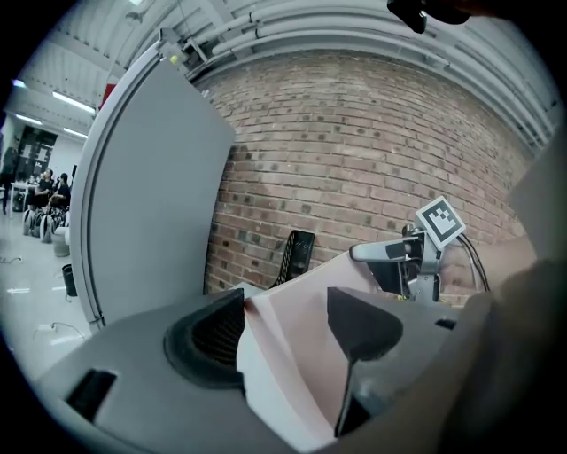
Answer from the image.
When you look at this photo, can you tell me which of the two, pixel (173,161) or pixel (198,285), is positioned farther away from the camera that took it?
Pixel (198,285).
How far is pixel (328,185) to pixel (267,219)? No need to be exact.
31 centimetres.
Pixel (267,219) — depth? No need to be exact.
60 centimetres.
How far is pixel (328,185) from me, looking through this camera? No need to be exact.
54 centimetres.
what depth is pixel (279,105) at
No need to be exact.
62 centimetres.
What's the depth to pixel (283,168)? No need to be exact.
60 centimetres.
